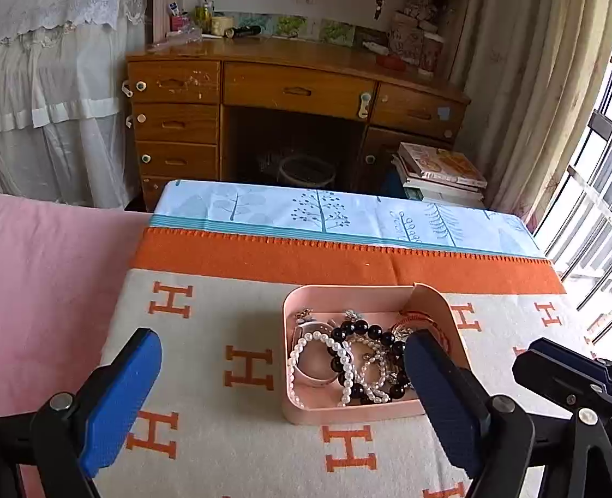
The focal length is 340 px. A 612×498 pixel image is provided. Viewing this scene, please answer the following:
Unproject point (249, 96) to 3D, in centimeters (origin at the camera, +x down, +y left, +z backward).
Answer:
(-49.7, 17.7, -100.3)

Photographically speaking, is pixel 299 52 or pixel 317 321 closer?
pixel 317 321

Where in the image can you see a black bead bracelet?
[358,329]

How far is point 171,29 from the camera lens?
109.6 centimetres

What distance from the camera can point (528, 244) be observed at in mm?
524

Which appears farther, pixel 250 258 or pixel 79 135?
pixel 79 135

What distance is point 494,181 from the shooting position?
897mm

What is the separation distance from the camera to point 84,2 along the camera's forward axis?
72.6 cm

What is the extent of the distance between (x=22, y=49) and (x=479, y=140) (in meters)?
1.692

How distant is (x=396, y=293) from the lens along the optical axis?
13.79 inches

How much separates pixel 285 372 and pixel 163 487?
0.147m

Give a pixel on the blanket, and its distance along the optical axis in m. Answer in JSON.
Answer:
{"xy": [227, 446], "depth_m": 0.245}

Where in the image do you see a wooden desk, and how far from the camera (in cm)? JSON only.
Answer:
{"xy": [292, 92], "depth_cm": 99.5}

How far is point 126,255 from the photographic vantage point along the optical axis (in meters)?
0.531

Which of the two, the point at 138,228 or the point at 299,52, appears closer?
the point at 138,228

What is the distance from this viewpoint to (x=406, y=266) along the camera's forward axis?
0.435 meters

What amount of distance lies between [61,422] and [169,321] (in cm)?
28.1

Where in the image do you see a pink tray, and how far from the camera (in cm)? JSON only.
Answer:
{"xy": [352, 415], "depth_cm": 25.7}

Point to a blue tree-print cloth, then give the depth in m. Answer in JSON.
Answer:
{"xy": [336, 212], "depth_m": 0.501}

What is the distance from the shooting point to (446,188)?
886mm

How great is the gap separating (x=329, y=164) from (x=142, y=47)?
91.9 centimetres

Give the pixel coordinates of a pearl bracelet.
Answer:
(298, 354)

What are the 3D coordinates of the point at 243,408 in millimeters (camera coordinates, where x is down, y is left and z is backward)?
(143, 54, -274)
